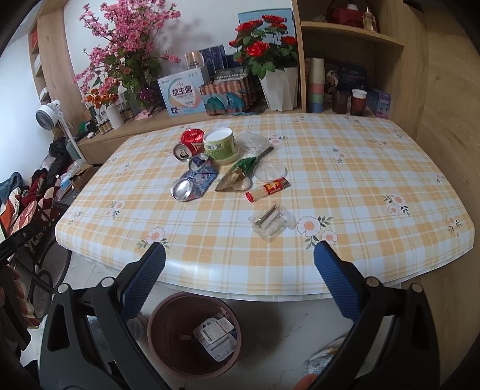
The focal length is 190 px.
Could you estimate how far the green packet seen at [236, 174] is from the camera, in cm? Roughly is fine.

About 35 cm.

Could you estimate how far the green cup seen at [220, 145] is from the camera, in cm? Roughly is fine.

About 40 cm.

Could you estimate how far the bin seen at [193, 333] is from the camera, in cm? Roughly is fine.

About 51 cm.

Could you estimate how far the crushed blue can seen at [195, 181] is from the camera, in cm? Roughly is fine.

About 39 cm.

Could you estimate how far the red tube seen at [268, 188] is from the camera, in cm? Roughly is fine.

About 34 cm.

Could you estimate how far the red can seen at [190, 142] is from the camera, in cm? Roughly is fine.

About 45 cm.

